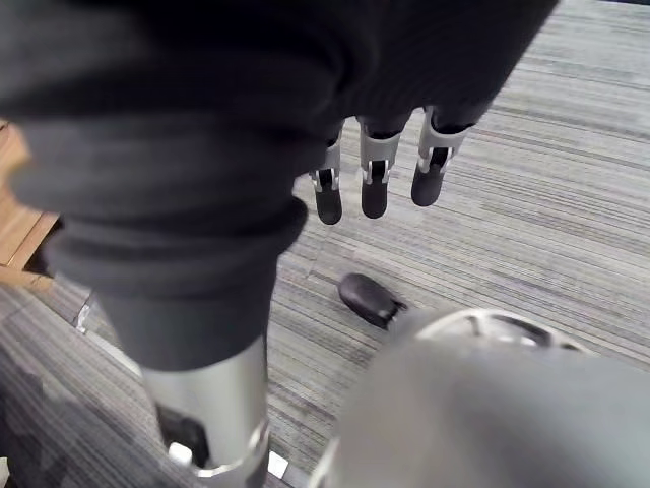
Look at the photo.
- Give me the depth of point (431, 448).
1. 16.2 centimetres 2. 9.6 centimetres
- 1. 16.2 centimetres
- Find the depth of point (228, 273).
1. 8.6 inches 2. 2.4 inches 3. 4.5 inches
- 2. 2.4 inches
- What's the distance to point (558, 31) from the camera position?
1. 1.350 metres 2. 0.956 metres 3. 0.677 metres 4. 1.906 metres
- 3. 0.677 metres
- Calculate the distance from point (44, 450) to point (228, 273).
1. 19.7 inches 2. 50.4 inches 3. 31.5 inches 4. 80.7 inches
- 3. 31.5 inches
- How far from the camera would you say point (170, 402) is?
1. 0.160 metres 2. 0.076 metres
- 2. 0.076 metres
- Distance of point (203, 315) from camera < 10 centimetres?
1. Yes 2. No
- 1. Yes
